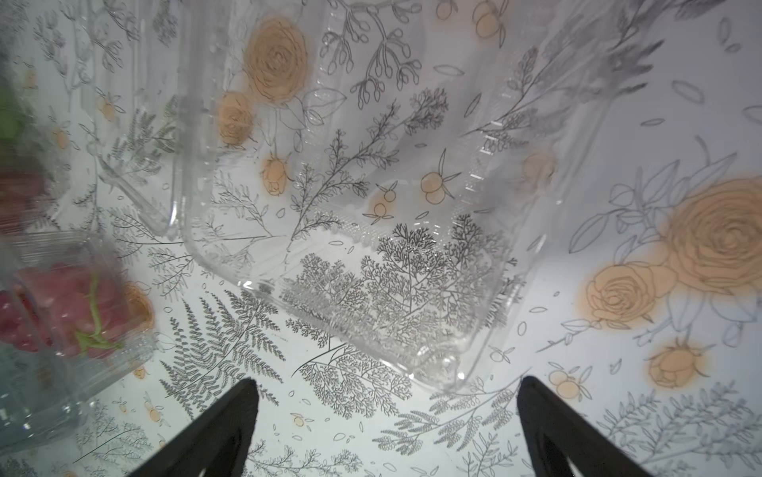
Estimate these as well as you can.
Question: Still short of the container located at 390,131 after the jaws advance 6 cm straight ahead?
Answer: yes

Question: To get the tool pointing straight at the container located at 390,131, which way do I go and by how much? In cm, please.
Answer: The move is 0.2 cm right and 7.3 cm up.

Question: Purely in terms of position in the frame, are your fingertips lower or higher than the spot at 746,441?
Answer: The fingertips are higher in the frame.

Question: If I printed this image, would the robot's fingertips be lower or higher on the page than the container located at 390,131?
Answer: In the image, the robot's fingertips appear lower than the container located at 390,131.

